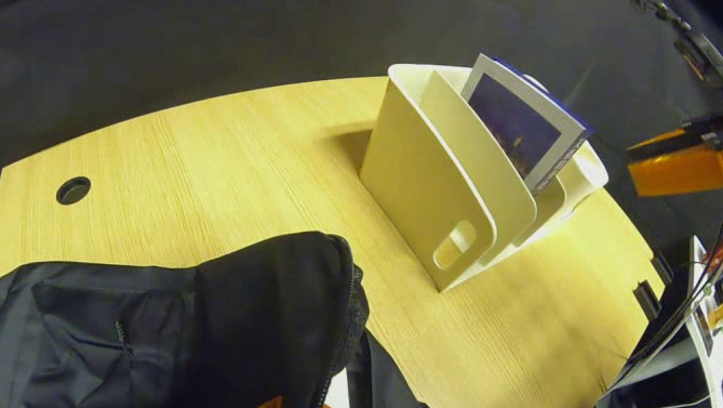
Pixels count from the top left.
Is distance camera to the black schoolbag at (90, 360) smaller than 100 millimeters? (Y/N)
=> N
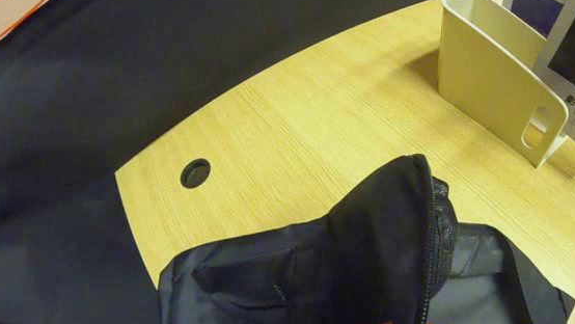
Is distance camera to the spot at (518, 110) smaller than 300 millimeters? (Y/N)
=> N
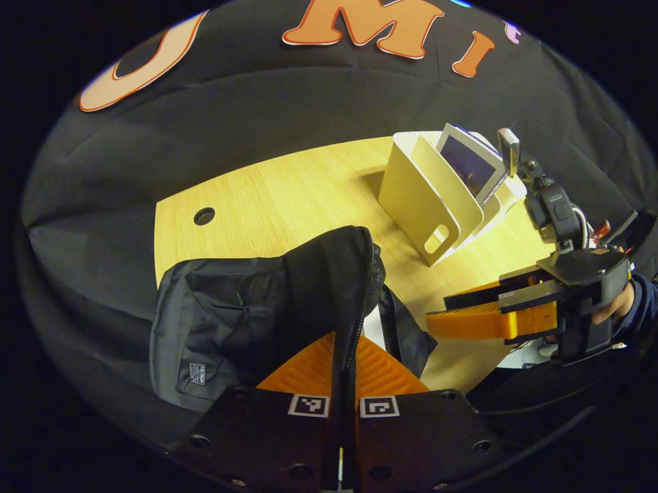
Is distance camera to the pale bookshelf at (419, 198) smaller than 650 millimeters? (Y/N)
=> Y
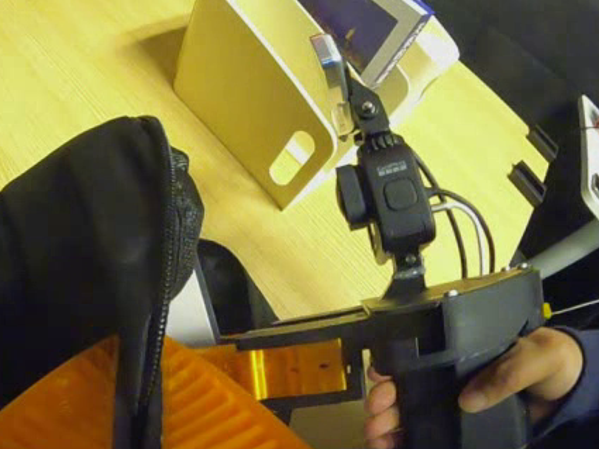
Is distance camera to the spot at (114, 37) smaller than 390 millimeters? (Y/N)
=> N
